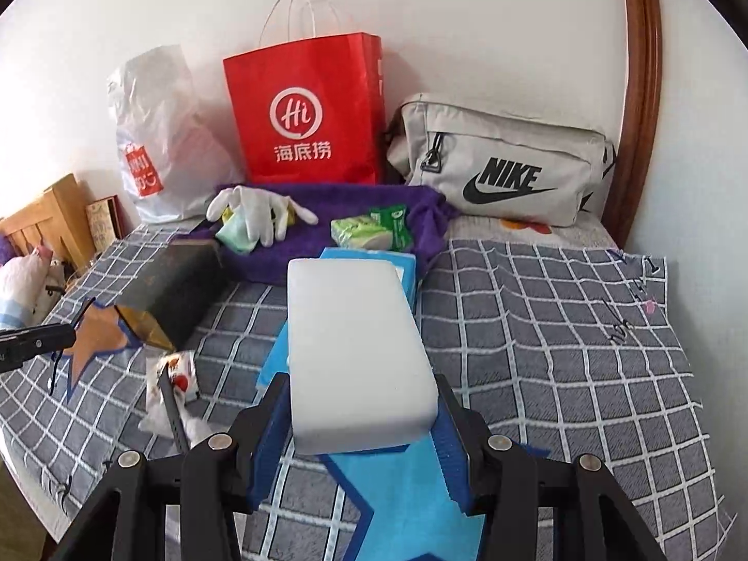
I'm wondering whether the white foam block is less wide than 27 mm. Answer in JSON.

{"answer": false}

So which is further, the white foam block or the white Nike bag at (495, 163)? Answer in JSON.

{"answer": "white Nike bag"}

